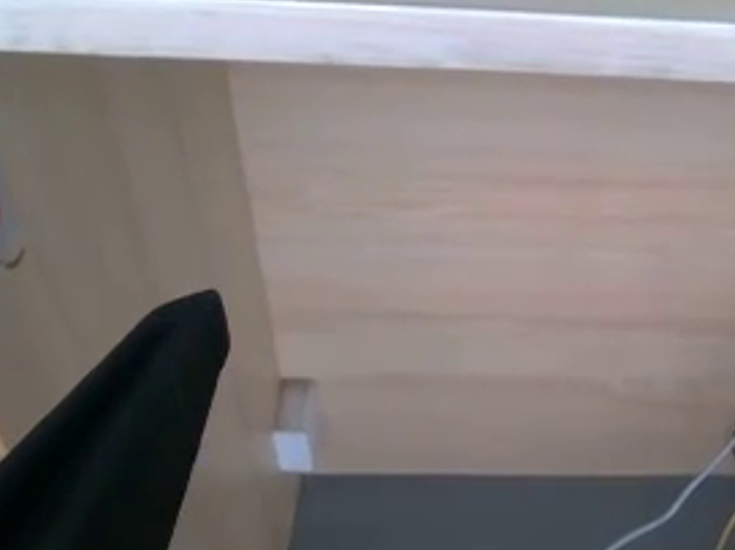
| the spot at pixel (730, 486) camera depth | 1.181 meters |
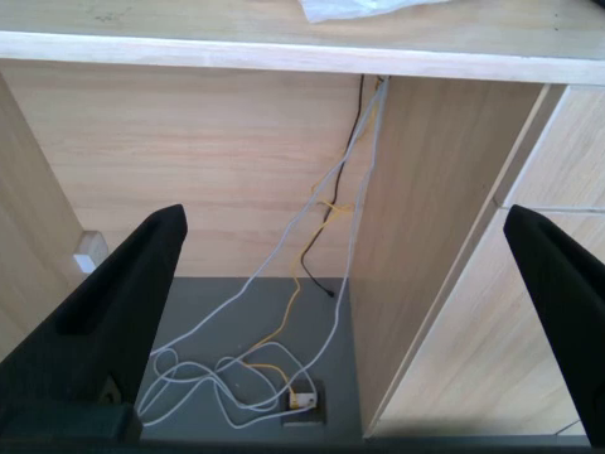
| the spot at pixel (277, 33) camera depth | 0.267 meters |
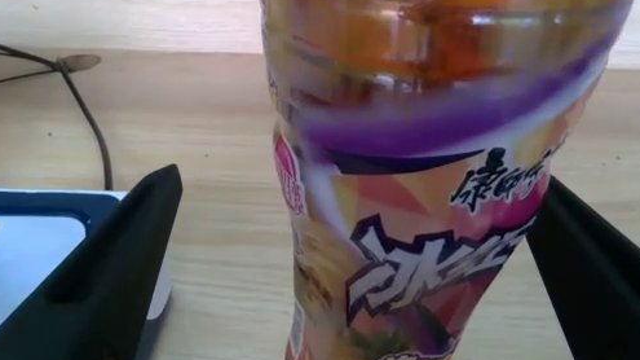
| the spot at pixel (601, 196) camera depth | 0.289 meters |
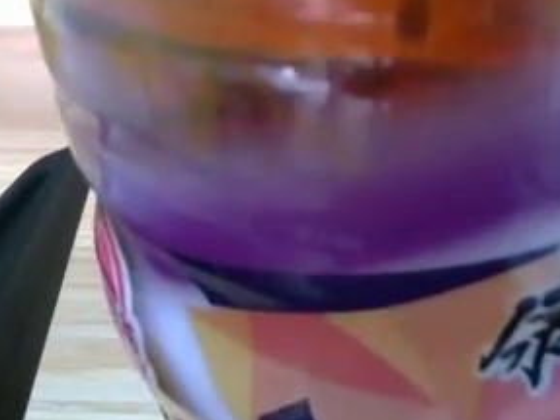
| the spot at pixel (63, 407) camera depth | 0.206 meters |
